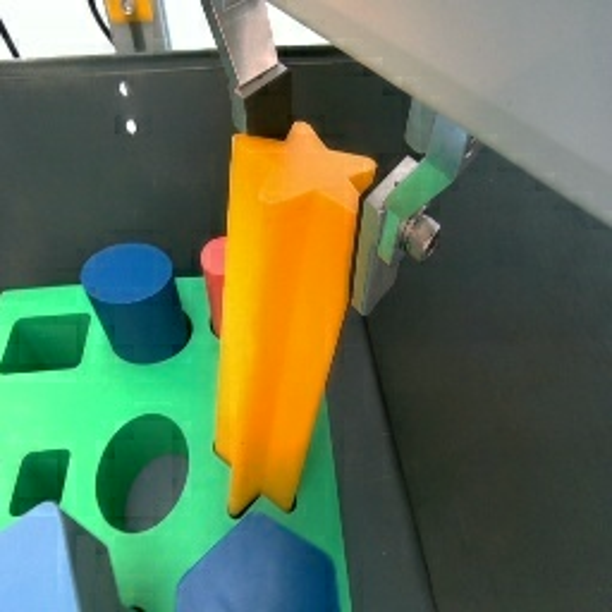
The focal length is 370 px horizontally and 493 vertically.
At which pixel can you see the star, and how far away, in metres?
[283,311], 0.143 metres

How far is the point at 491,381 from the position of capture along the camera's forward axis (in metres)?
0.23

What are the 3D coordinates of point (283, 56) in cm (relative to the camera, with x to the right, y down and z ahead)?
(-1.1, -13.0, 25.7)

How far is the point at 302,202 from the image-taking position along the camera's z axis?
0.404 feet

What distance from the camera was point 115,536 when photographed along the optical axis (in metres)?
0.19

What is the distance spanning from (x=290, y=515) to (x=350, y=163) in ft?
0.47

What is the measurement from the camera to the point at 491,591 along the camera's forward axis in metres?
0.21

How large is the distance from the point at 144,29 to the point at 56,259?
0.504 ft

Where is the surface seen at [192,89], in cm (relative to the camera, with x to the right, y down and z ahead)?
(-7.5, -11.3, 25.9)

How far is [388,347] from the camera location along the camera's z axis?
30.2cm

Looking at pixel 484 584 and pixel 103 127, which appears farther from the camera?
pixel 103 127

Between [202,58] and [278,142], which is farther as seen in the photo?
[202,58]

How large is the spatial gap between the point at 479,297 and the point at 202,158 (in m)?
0.21

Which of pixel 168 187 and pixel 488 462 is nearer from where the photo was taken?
pixel 488 462

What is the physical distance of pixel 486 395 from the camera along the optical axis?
236 mm

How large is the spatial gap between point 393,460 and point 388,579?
0.199 feet

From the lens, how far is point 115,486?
231 mm

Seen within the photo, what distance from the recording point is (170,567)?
188mm
